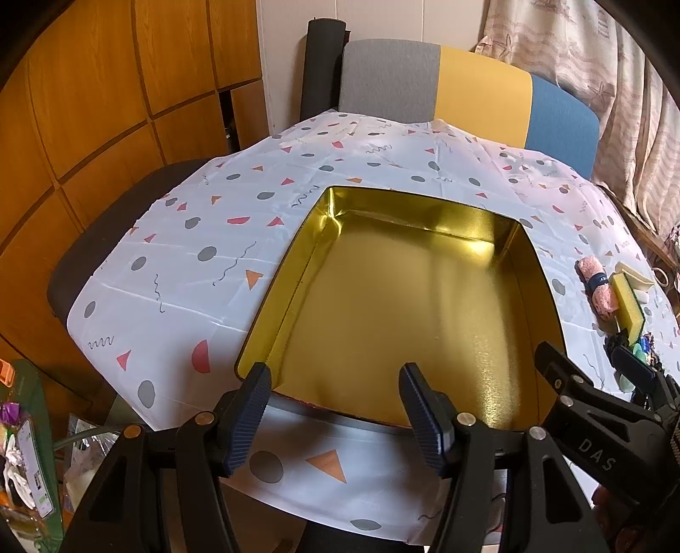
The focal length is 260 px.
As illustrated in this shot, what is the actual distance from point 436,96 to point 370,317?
0.94 m

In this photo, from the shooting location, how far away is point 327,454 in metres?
0.18

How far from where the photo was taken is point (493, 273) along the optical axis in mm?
289

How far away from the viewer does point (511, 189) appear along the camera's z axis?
20.65 inches

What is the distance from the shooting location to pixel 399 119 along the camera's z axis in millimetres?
799

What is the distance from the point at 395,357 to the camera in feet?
0.75

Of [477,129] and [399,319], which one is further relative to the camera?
[477,129]

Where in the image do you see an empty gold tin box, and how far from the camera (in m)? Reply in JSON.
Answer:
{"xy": [408, 306], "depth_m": 0.261}

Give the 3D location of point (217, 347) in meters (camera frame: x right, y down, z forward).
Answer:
(-0.117, 0.050, 0.241)

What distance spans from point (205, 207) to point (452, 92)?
36.06 inches

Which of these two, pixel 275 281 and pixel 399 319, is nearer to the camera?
pixel 275 281

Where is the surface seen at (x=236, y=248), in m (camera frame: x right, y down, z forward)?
(-0.132, -0.067, 0.333)

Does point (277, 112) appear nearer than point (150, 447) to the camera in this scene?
No

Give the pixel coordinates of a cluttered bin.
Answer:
[26,447]

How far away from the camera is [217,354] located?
23.6 cm

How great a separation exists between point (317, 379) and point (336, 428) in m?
0.05

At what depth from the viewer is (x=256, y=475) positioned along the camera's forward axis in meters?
0.17

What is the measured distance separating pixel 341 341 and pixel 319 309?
0.04m

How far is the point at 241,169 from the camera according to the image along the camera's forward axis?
496 mm
